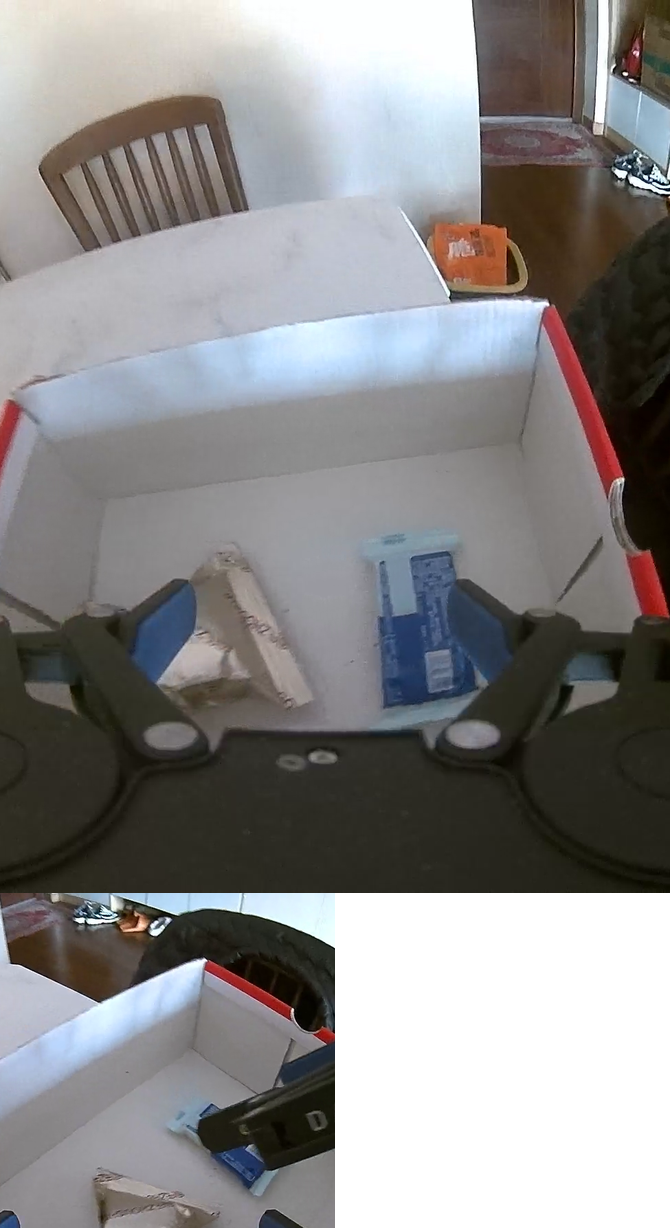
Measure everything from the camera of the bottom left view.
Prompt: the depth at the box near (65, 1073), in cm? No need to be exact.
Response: It's 26 centimeters away.

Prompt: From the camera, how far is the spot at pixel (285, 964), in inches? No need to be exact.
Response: 21 inches from the camera.

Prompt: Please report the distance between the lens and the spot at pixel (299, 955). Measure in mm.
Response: About 563 millimeters.

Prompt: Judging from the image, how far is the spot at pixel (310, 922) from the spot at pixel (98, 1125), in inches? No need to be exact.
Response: About 67 inches, straight-line.

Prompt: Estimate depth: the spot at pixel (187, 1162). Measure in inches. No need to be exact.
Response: Roughly 12 inches.

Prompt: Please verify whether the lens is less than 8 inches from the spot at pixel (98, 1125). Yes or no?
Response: No

